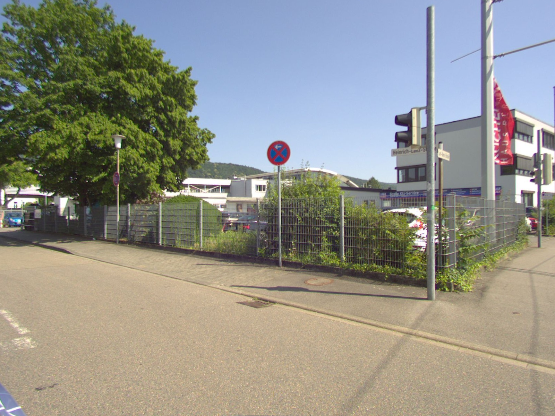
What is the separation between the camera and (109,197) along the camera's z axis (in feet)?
53.7

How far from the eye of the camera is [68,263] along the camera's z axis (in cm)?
1021

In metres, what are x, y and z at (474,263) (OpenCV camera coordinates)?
(3.93, 1.09, 7.13)

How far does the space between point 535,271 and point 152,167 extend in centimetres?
1463

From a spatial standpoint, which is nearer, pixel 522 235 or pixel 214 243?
pixel 214 243

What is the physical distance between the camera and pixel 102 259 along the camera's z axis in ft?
36.1

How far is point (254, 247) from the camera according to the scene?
916 centimetres

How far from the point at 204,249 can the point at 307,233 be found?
3644mm

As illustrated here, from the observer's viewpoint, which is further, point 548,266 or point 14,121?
point 14,121

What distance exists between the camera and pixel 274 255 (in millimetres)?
9101

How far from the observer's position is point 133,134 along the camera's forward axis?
51.3 feet

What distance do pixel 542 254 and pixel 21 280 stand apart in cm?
1436

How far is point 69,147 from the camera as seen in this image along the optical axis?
14.4 meters

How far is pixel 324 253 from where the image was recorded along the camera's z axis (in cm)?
853

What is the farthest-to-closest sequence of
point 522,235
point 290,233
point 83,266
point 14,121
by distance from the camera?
point 14,121 > point 522,235 > point 83,266 > point 290,233

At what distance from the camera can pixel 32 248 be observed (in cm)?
1505

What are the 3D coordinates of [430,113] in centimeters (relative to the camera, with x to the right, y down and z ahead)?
(232, -140, 540)

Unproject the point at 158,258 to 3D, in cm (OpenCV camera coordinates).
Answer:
(-369, 154, 1058)

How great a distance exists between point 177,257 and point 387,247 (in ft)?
20.4

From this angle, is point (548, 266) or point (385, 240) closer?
point (385, 240)

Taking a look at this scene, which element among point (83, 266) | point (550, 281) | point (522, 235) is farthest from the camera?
point (522, 235)

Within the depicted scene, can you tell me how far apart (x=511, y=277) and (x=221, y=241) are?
23.1ft

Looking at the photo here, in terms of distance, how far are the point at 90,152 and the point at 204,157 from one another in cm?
595
